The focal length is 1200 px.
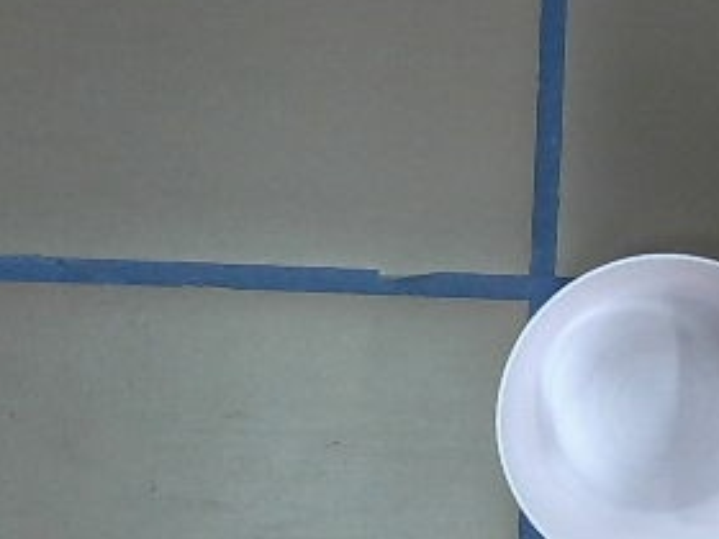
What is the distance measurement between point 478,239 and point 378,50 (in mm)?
81

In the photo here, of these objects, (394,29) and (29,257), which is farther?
(29,257)

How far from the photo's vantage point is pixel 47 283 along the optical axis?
1.631 ft

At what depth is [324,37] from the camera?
470 mm

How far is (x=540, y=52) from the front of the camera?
1.492ft

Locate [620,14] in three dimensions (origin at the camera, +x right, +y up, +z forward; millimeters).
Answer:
(98, 96, 448)

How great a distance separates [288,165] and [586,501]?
6.81 inches

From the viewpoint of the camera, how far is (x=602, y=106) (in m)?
0.452

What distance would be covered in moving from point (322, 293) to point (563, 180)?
104mm

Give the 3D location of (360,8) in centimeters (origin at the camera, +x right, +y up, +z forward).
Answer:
(0.1, 9.9, 46.7)

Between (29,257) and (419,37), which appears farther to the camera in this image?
(29,257)

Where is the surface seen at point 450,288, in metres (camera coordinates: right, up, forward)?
(0.035, -0.007, 0.466)

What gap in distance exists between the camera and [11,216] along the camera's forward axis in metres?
0.499

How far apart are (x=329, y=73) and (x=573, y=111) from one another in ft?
0.309

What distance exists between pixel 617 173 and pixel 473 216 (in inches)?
2.27

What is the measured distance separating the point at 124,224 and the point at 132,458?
0.093 m

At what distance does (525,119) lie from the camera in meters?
0.458

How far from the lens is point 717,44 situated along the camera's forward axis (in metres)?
0.442

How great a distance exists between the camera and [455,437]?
1.540 feet

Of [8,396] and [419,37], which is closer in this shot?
[419,37]

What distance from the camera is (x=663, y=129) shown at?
1.469 ft
